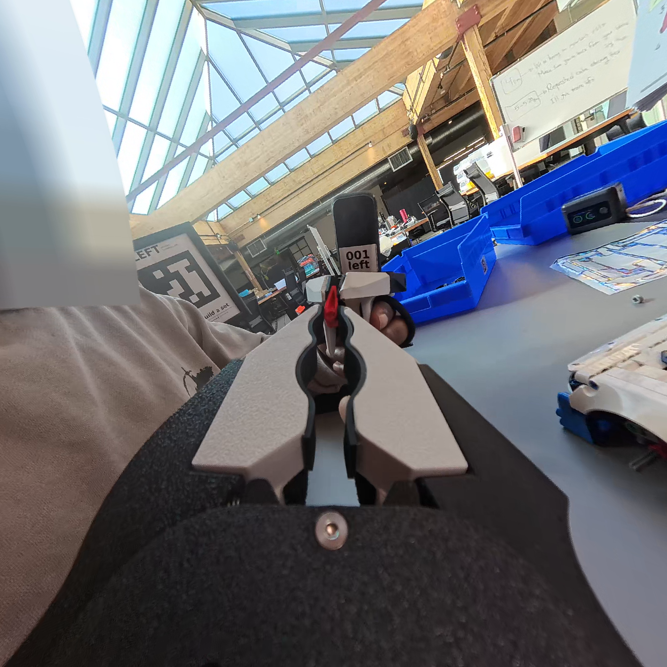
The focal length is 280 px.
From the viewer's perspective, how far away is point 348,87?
4.41 metres

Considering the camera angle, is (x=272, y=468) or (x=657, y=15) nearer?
(x=272, y=468)

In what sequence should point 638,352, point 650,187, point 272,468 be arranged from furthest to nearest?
point 650,187 → point 638,352 → point 272,468

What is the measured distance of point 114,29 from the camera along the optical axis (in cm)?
364.8

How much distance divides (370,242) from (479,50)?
6.10 meters

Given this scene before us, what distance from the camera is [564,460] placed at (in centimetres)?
17.3

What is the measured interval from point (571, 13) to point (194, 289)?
262.98 inches

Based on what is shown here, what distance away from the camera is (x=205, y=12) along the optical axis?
4271 mm

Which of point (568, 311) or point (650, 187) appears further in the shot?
point (650, 187)

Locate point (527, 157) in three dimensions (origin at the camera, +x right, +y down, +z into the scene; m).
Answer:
(2.172, -1.969, 3.136)

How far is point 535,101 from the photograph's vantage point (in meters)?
2.28

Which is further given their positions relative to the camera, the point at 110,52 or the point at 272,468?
the point at 110,52

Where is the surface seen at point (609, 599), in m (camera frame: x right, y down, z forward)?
(0.113, 0.110, 0.115)

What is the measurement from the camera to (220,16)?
174.03 inches

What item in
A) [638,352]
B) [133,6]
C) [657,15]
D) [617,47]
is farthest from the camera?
[133,6]

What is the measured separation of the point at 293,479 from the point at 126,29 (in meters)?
6.08

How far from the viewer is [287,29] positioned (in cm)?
478.7

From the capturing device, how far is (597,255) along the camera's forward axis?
15.50 inches

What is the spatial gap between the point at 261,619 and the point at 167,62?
21.914ft

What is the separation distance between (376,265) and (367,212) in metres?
0.05

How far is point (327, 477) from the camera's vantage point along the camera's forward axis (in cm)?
26.5

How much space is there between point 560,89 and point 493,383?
321.7 centimetres

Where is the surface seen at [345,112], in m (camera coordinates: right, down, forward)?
(0.198, -3.567, 4.534)
